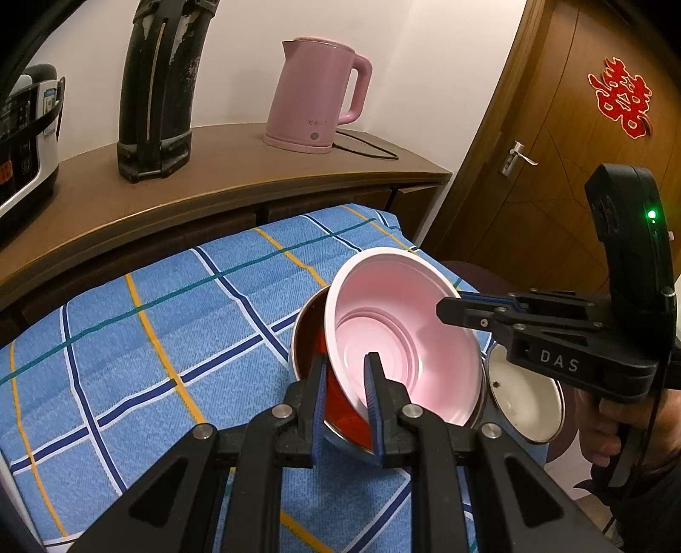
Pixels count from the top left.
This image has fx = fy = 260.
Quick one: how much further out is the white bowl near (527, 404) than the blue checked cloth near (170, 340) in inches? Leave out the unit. 1.5
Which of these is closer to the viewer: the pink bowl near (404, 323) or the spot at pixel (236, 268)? pink bowl near (404, 323)
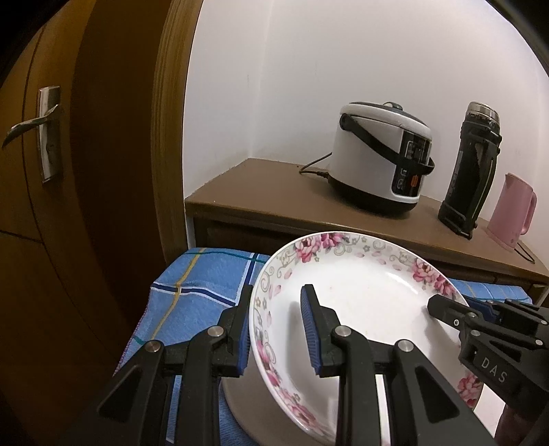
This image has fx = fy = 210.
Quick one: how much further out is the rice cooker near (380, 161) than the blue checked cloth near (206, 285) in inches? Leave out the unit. 3.5
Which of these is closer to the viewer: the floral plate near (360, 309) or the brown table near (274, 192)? floral plate
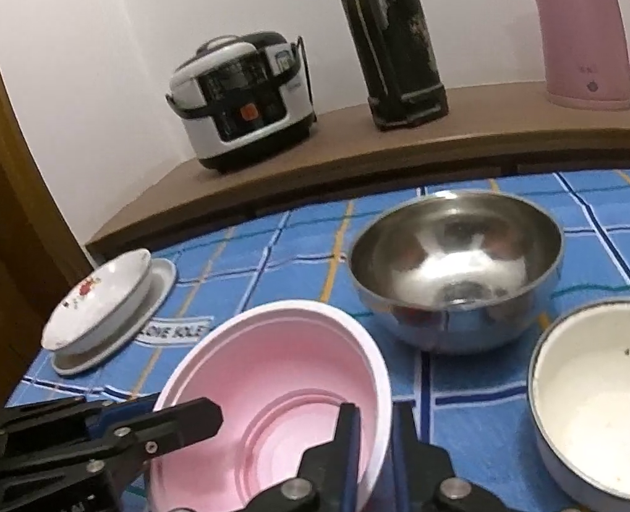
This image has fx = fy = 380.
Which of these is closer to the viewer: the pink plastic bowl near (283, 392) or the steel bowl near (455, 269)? pink plastic bowl
